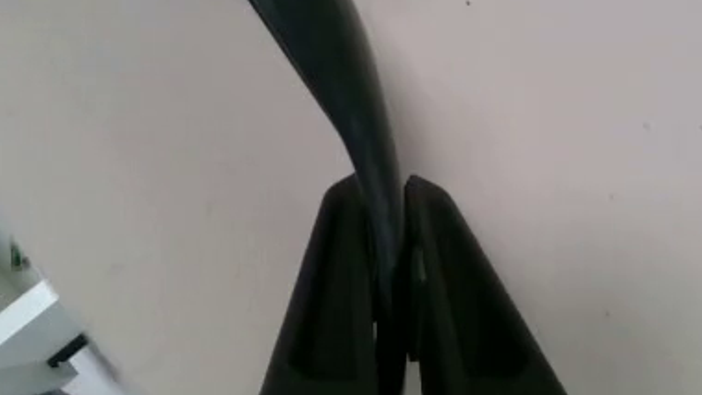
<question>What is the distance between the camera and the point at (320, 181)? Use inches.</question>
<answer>around 5.7 in</answer>
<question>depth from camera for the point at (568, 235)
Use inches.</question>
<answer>around 5.8 in</answer>
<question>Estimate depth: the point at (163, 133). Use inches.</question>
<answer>around 5.7 in</answer>
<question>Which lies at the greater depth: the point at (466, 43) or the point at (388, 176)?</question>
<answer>the point at (466, 43)</answer>
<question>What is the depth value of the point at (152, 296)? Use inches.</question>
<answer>around 5.4 in</answer>
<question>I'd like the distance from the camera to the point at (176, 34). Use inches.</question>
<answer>around 5.9 in</answer>
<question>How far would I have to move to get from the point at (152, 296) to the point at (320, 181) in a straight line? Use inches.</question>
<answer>around 1.9 in</answer>
